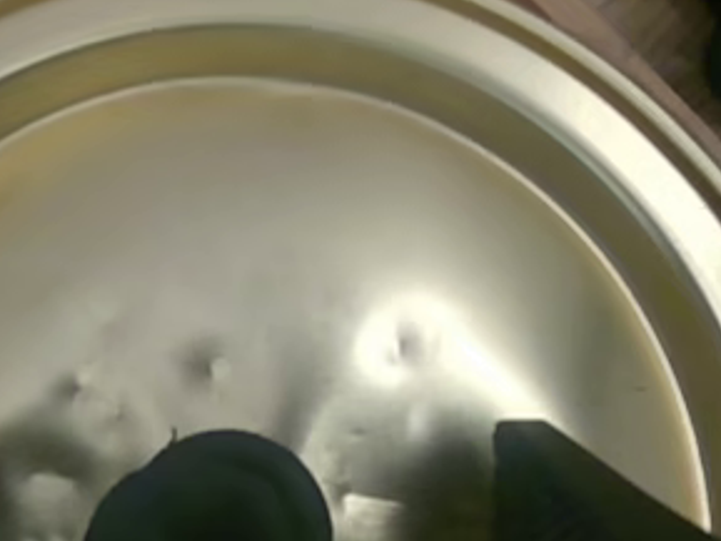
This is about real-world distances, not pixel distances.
### Next, the distance between the spot at pixel (662, 28) and the spot at pixel (245, 402). A rough figure will do. Write numbers in words.
Five inches.

### Distance from the spot at pixel (649, 188) to the spot at pixel (717, 342)? A rough figure will do. Write numbers in words.
One inch.

### Determine whether the spot at pixel (649, 188) is located at a distance greater than 2.4 inches from the camera.
Yes.

### How far away does the spot at pixel (662, 28) sit from the point where this was shot? A rough figure will do. Write numbers in words.
Eight inches.

### Judging from the image, how far is the spot at pixel (353, 452) from the spot at pixel (103, 220)? A rough figure will do. Write numbers in words.
Two inches.

